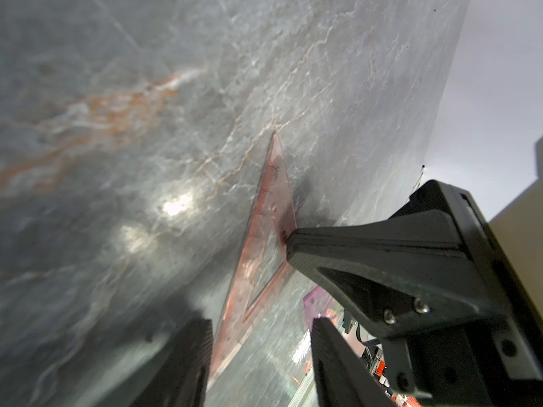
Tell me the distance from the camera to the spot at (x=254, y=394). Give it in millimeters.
161 mm
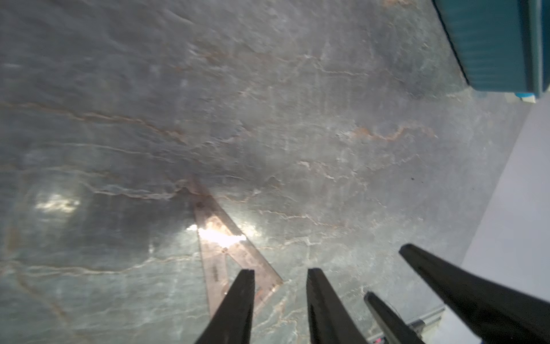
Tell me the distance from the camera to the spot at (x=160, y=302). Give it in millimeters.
115 mm
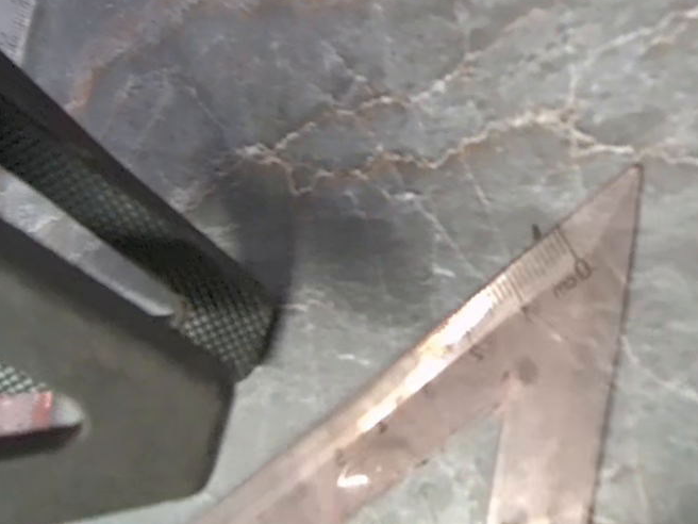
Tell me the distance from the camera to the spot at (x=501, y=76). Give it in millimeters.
107 mm
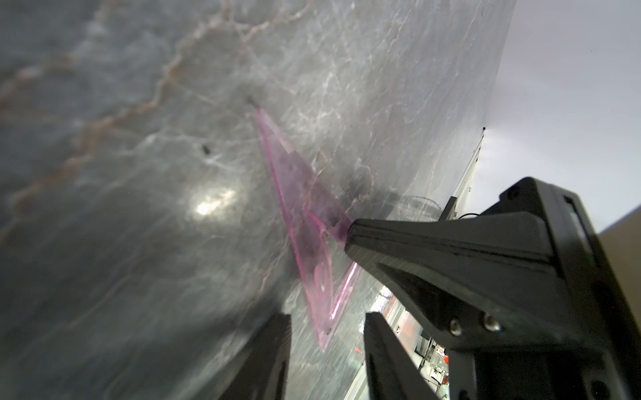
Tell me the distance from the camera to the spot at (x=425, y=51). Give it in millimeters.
131 mm
